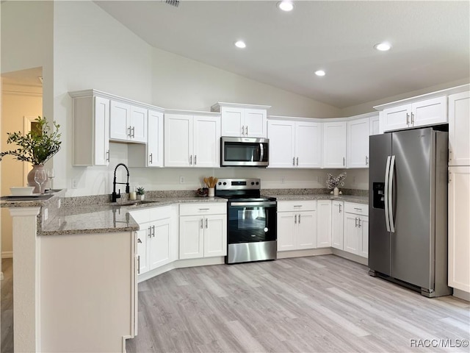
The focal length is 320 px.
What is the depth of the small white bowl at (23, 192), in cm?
211.1
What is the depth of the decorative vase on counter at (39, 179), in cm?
234.6
